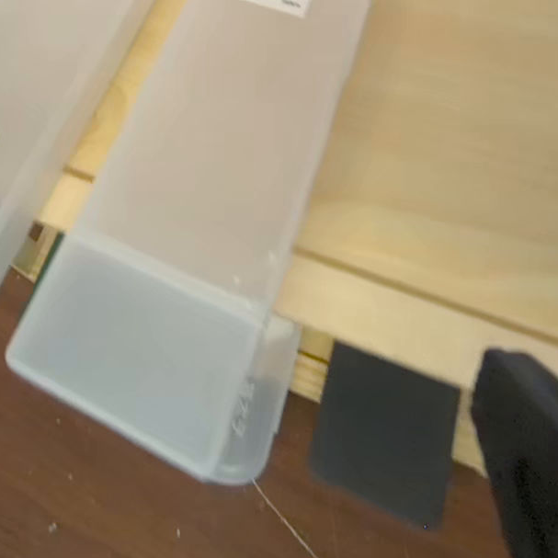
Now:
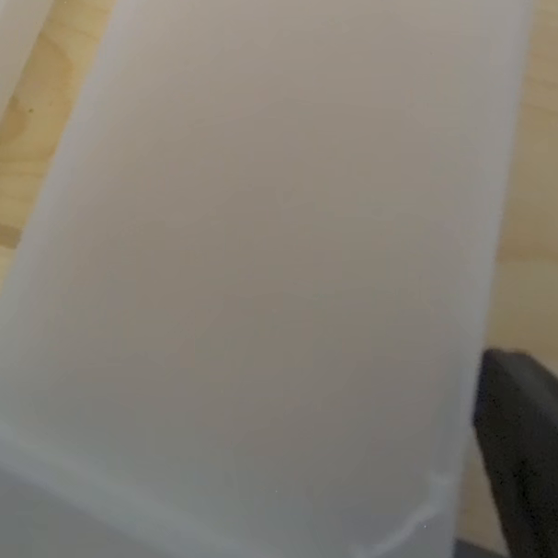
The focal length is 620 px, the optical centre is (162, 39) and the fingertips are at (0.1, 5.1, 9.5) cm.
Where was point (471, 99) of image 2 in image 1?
[303, 113]
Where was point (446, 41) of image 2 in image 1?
[298, 88]
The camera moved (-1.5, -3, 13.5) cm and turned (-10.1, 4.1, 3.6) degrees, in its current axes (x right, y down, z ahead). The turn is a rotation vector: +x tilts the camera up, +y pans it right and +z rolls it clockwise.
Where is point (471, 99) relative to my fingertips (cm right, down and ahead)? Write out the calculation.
In image 1: (303, 113)
Lens distortion: small
Without the rotation = (303, 113) rotated by (10.1, -4.1, -3.6) degrees = (257, -4)
Parallax in x = 257 - 471 = -214 px
Pixels from centre = 257 - 162 = 95 px
Depth = (focal length * move right - pixels from centre * move ahead) / parallax = (620 * (-1.5) - 95 * 13.5) / (-214) = (-930 - 1282.5) / (-214) = -2212.5 / (-214) = 10.3 cm
Right of the camera = (x - centre x) * depth / focal length = (471 - 162) * 10.3 / 620 = 5.1 cm
Down from the camera = (y - centre y) * depth / focal length = (99 - 39) * 10.3 / 620 = 1.0 cm
From the fingertips = (right, down, depth) - fingertips = (5.1, 1.0, 10.3) - (0.1, 5.1, 9.5) = (5.0, -4.1, 0.8) cm
If I closed now, would that point be between the fingertips? no
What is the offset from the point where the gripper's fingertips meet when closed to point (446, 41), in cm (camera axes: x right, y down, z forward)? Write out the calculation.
In image 1: (298, 88)
Lens distortion: small
Without the rotation = (298, 88) rotated by (10.1, -4.1, -3.6) degrees = (252, -29)
Parallax in x = 252 - 446 = -194 px
Pixels from centre = 252 - 162 = 90 px
Depth = (focal length * move right - pixels from centre * move ahead) / parallax = (620 * (-1.5) - 90 * 13.5) / (-194) = (-930 - 1215) / (-194) = -2145 / (-194) = 11.1 cm
Right of the camera = (x - centre x) * depth / focal length = (446 - 162) * 11.1 / 620 = 5.1 cm
Down from the camera = (y - centre y) * depth / focal length = (41 - 39) * 11.1 / 620 = 0.0 cm
From the fingertips = (right, down, depth) - fingertips = (5.1, 0.0, 11.1) - (0.1, 5.1, 9.5) = (5.0, -5.1, 1.6) cm
If I closed now, would that point be between the fingertips? no
